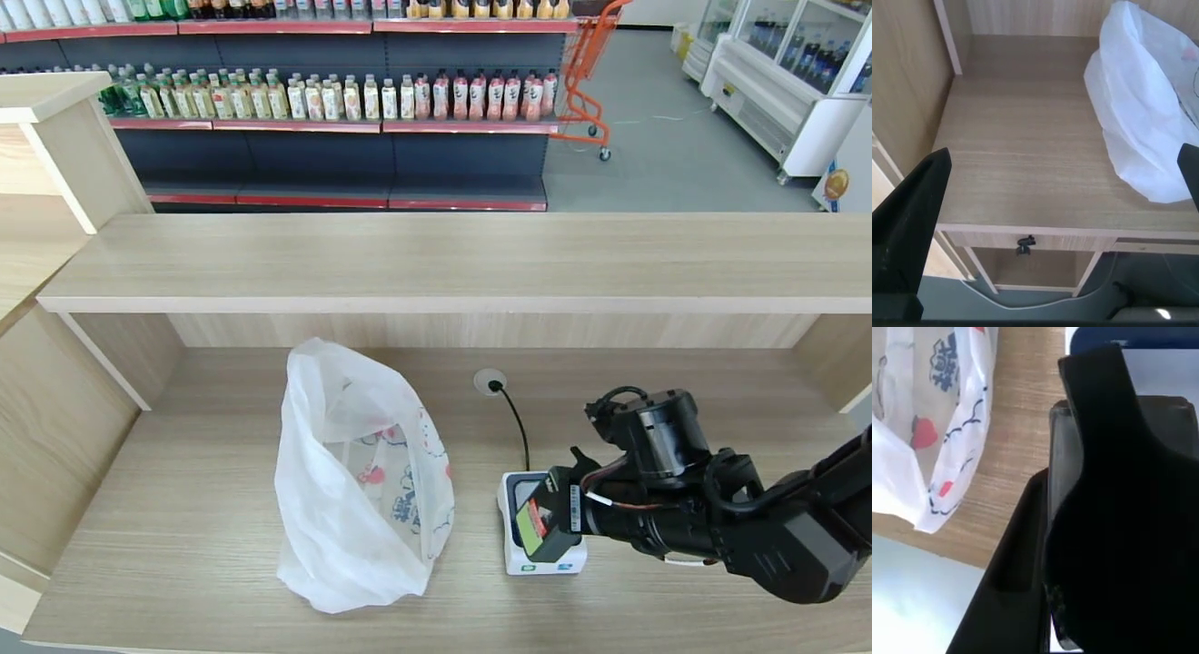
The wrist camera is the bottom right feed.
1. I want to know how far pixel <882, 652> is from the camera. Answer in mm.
1684 mm
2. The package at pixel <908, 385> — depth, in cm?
31.1 cm
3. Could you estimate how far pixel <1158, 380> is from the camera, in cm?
15.5 cm
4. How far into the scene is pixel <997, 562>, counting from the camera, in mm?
91 mm
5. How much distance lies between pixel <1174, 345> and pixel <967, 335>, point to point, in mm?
126 mm
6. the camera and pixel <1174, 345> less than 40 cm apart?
yes
